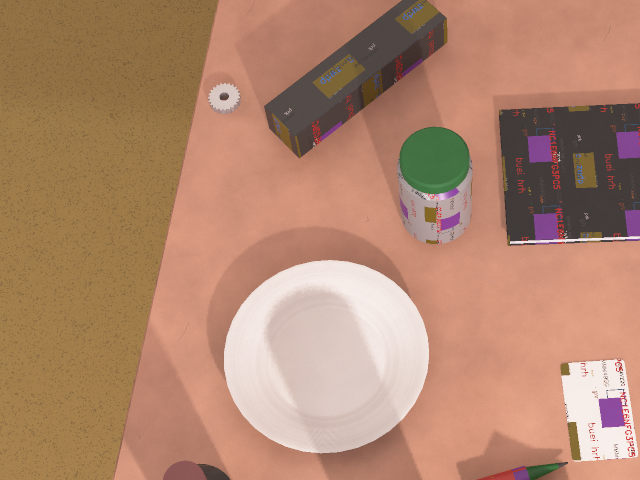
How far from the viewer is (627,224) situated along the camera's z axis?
3.932 feet

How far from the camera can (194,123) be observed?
1296 millimetres

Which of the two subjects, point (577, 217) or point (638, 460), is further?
point (577, 217)

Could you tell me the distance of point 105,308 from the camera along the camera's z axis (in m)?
2.050

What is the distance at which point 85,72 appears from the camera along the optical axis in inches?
88.23

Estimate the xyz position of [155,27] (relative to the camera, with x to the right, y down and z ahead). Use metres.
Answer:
(-0.274, -0.354, 2.268)

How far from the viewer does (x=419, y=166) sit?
112.9cm

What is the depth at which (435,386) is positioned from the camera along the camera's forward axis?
45.64 inches

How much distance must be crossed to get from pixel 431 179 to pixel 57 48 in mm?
1289

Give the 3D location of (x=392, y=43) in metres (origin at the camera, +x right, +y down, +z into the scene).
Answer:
(0.067, -0.183, 1.266)

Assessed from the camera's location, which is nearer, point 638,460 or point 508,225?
point 638,460

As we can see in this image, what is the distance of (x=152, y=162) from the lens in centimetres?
215.4

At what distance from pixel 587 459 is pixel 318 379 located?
23.4cm

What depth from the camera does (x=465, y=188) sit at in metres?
1.142

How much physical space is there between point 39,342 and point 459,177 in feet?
3.534

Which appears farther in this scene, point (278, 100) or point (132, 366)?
point (132, 366)

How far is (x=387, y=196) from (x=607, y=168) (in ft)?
0.654
